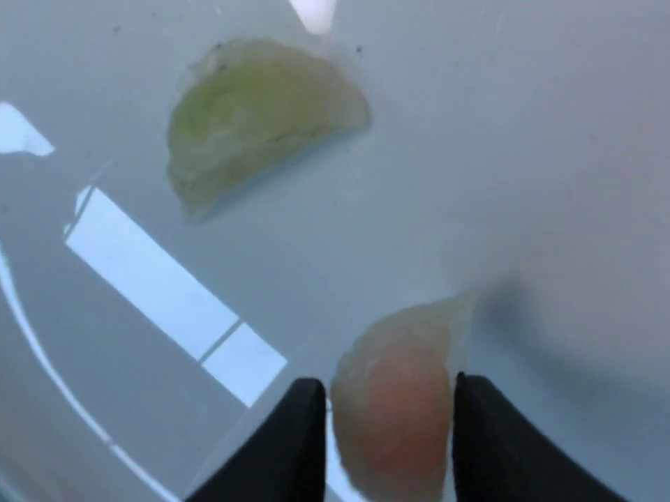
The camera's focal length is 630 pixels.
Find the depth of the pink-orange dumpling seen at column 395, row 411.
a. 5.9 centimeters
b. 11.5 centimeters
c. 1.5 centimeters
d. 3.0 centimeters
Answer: b.
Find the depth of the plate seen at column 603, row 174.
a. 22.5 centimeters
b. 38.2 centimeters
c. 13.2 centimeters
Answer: c.
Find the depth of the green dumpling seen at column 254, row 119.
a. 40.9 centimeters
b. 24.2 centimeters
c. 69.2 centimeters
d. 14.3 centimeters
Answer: d.
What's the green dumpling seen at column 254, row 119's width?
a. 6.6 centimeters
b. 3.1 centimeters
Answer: b.
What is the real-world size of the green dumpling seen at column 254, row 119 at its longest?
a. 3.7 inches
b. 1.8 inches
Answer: b.
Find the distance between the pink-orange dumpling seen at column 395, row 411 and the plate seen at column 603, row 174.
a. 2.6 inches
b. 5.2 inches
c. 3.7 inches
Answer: a.
